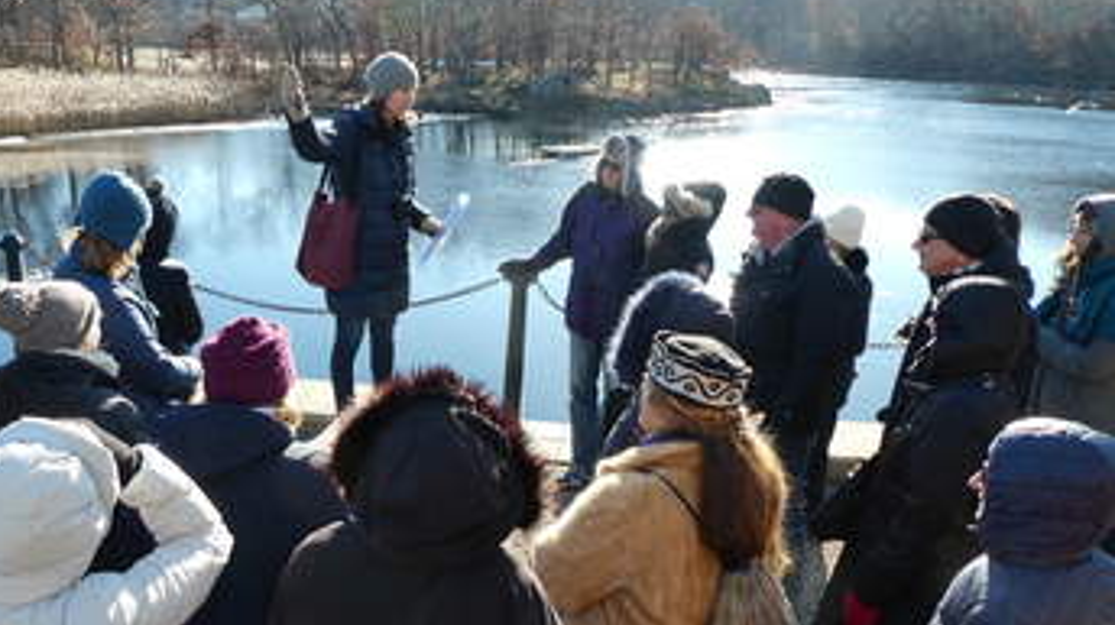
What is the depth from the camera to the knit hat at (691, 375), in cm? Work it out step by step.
Opposite edges: (648, 356), (750, 384)
Real span parallel to the image plane ≈ 20.5 cm
Apparent span = √((750 − 648)² + (384 − 356)²) = 106 px
Focal length ≈ 930 px
Depth = focal length × real span / apparent span = 930 × 20.5 / 106 = 179.9 cm
